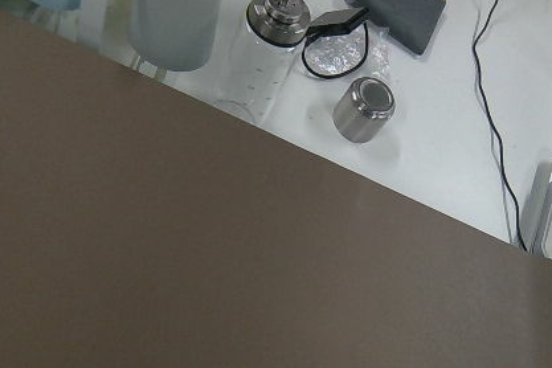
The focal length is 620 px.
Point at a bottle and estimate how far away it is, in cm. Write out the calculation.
Position in the image: (272, 35)
Edges: (241, 28), (296, 52)
Size in the image = sqrt((296 - 241)^2 + (52 - 28)^2) = 60 px
Physical size: about 4.8 cm
Distance from the camera = focal length * physical size / size in the image = 620 * 4.8 / 60 = 49.6 cm
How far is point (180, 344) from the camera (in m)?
0.433
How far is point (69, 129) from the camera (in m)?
0.453
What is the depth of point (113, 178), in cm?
45.5
